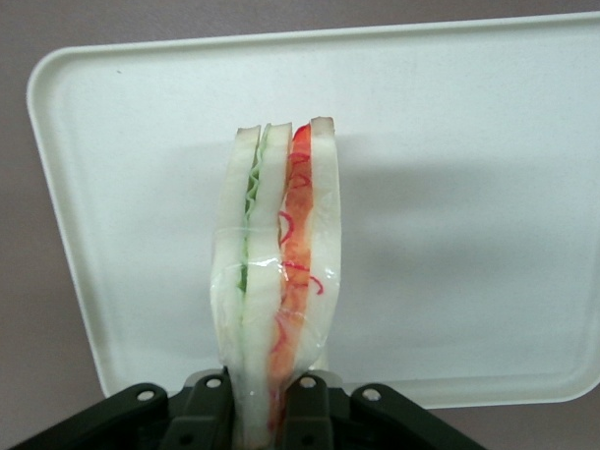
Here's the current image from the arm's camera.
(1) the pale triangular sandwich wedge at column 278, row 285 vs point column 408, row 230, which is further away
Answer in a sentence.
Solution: That would be point column 408, row 230.
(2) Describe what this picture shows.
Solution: A black gripper holds a wrapped white-bread sandwich with green and orange-red fillings over a white tray on a brownish-grey surface.
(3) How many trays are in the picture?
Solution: One tray.
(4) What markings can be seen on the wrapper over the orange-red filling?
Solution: There are thin, curved red or pink lines over it.
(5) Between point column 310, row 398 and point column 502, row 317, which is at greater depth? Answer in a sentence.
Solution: My answer is point column 502, row 317.
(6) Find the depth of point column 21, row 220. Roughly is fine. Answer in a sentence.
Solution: It's about 26 cm away.
